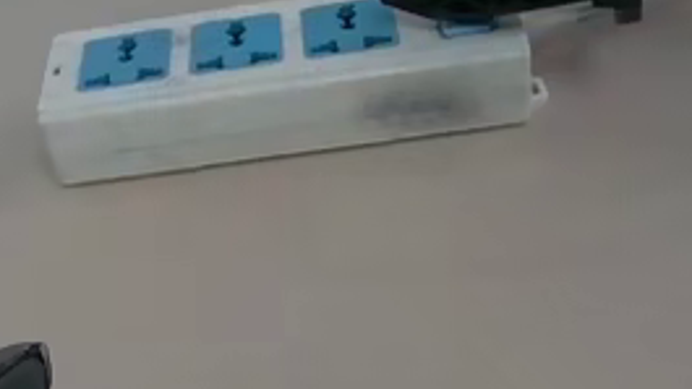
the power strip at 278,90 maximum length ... 0.173m
